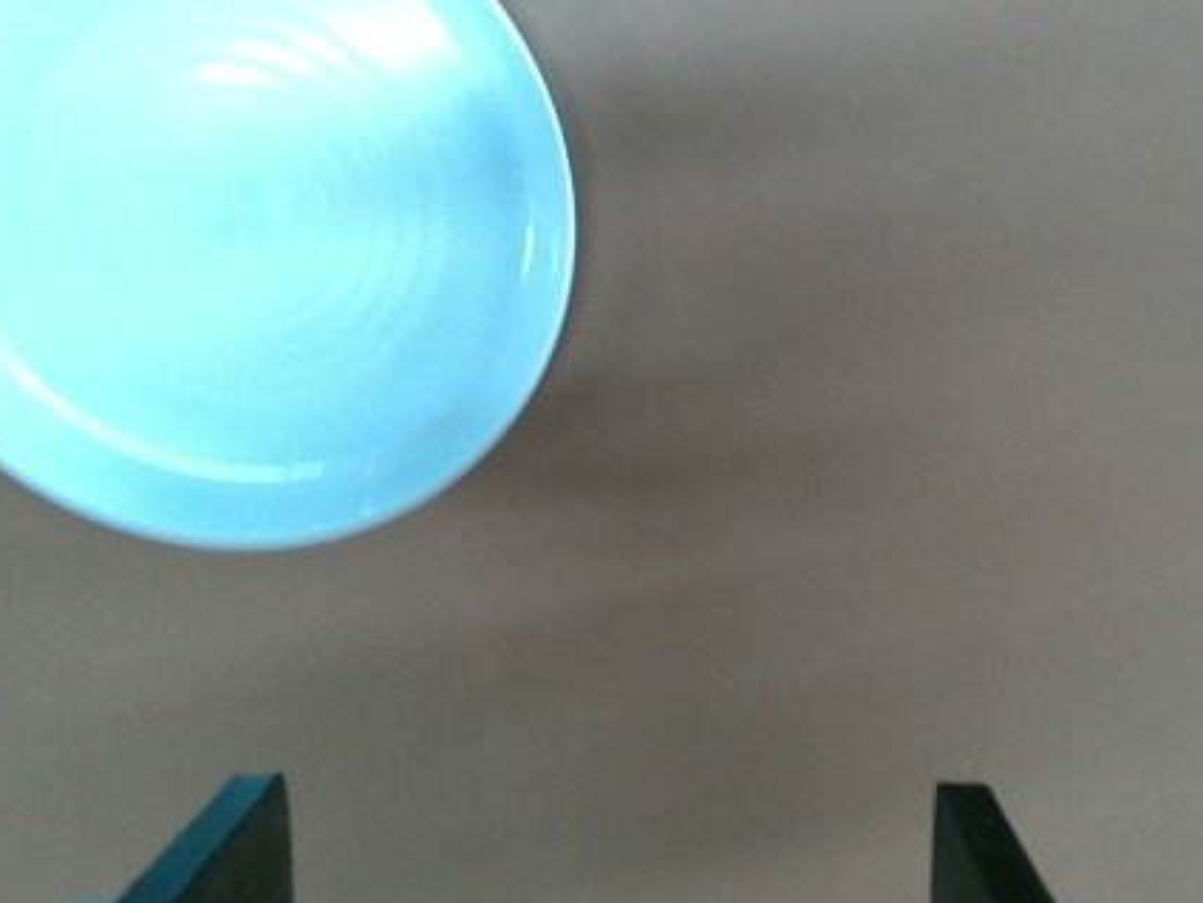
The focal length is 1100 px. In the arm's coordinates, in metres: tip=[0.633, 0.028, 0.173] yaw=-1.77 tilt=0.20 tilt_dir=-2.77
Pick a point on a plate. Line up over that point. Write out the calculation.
Plate: at (199, 154)
Going straight down, the gripper lands at: (587, 442)
Error right in the image ~ -0.102 m
Error up in the image ~ 0.090 m
Image right, in the arm's axes = (cos(yaw), sin(yaw)) = (cos(-1.77), sin(-1.77)) = (-0.198, -0.980)
Image up, in the arm's axes = (-sin(yaw), cos(yaw)) = (0.980, -0.198)
Move = error right * image right + error up * image up = -0.102 * (-0.198, -0.980) + 0.090 * (0.980, -0.198) = (0.108, 0.082) m
New position = tip + move = (0.633, 0.028) + (0.108, 0.082) = (0.741, 0.110) m
Distance to move = sqrt(0.108**2 + 0.082**2) = 0.136 m
Already lined up (within 0.02 m)? 0.136 >= 0.02, so no
